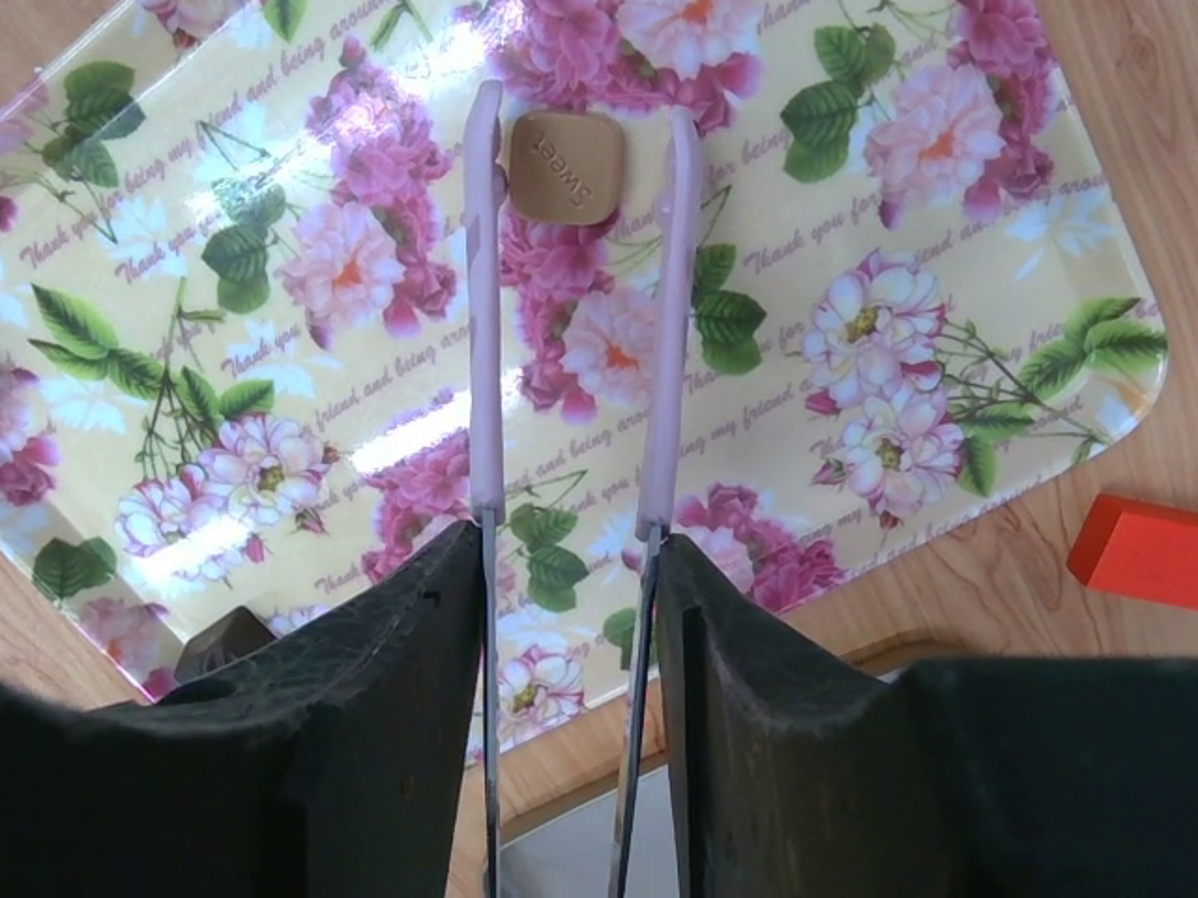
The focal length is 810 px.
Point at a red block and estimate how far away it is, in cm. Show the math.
Location: (1182, 554)
Edges: (1171, 607), (1191, 512)
Size in pixels = sqrt((1191 - 1171)^2 + (607 - 512)^2) = 97 px
Physical size: about 2.8 cm
Depth = focal length * physical size / size in pixels = 810 * 2.8 / 97 = 23.4 cm
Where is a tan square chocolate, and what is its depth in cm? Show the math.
Location: (569, 167)
Edges: (558, 225), (567, 111)
Size in pixels = sqrt((567 - 558)^2 + (225 - 111)^2) = 114 px
Physical size: about 2.6 cm
Depth = focal length * physical size / size in pixels = 810 * 2.6 / 114 = 18.5 cm
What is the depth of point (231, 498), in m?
0.233
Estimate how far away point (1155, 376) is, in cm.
19.3
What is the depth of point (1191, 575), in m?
0.218
